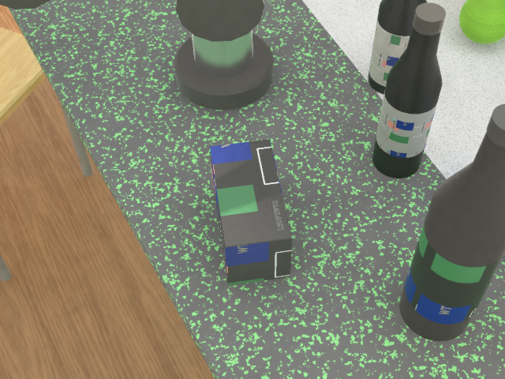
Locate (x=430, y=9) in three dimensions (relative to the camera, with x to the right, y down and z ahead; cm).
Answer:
(17.8, -18.0, 71.0)

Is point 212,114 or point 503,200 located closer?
point 503,200

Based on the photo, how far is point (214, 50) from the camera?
0.897m

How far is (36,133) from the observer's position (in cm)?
215.0

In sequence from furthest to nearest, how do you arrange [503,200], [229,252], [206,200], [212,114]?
[212,114] > [206,200] > [229,252] > [503,200]

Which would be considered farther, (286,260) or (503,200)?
(286,260)

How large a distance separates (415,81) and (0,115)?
110.0 centimetres

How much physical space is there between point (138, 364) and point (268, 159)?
1055mm

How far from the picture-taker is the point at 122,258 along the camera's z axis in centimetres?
187.8

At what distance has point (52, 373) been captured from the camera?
1.687 metres

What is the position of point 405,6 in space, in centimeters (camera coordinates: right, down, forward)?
(18.4, -22.0, 85.3)

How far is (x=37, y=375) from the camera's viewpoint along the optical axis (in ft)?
5.528

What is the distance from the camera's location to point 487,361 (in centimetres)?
72.9

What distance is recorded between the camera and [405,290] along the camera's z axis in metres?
0.736

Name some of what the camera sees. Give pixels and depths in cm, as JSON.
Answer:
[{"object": "bottle", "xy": [410, 97], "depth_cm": 76.4}]

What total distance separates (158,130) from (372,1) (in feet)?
1.317

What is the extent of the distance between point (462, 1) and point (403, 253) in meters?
0.473

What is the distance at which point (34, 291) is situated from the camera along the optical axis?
1822mm
